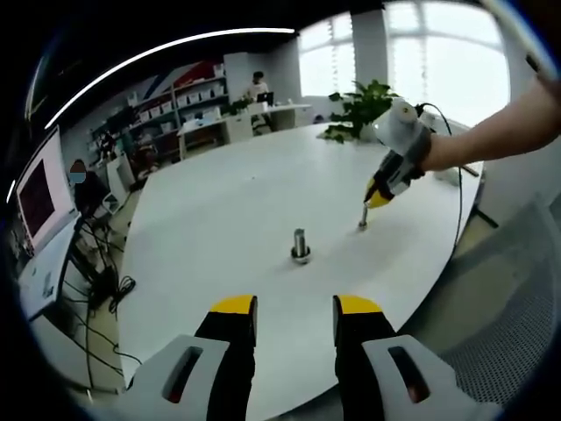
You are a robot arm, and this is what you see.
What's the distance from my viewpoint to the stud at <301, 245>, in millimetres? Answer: about 305 mm
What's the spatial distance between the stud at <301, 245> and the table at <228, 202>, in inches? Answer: about 11.7 in
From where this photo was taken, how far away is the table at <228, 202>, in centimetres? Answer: about 51.1 cm
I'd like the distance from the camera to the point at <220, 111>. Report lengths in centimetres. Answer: about 285.8 cm
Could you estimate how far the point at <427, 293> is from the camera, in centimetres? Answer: about 23.6 cm
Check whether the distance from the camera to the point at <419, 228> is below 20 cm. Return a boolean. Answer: false
